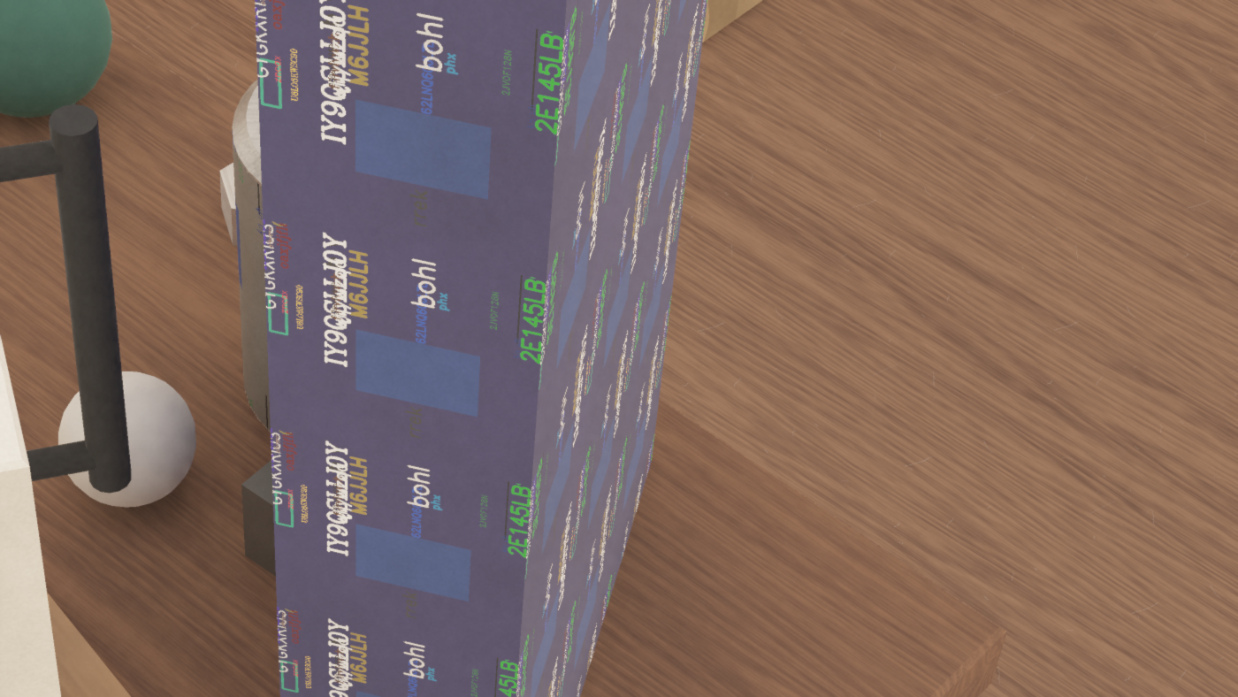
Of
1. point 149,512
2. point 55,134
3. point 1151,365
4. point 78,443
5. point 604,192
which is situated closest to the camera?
point 604,192

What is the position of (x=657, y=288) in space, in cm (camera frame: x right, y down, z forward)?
(1.0, -1.6, 69.6)

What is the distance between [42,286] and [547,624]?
287mm

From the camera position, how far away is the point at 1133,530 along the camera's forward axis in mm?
1905

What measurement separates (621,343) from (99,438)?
0.135 metres

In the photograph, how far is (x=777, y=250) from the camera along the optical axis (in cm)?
208.8

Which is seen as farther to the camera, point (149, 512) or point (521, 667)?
point (149, 512)

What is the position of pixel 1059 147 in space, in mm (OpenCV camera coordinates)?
(377, -172, 2204)

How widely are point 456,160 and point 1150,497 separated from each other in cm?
152.8

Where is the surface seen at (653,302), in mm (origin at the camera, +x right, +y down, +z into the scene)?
(9, -12, 692)

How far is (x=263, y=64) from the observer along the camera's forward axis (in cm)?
46.4

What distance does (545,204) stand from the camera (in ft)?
1.549

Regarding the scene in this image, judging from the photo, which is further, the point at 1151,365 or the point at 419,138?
the point at 1151,365

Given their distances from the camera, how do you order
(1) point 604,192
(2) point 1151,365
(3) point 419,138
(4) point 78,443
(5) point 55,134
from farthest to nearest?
(2) point 1151,365, (4) point 78,443, (5) point 55,134, (1) point 604,192, (3) point 419,138

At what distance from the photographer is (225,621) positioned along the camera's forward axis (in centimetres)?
73.8

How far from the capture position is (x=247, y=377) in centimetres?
78.4

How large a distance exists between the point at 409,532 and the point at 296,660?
6.0 cm

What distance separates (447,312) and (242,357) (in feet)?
0.997

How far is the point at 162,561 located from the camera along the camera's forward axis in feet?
2.465

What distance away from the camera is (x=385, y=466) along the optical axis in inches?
21.01

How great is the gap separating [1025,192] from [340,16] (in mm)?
1753

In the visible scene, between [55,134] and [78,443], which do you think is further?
[78,443]

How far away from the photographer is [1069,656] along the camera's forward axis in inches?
71.58
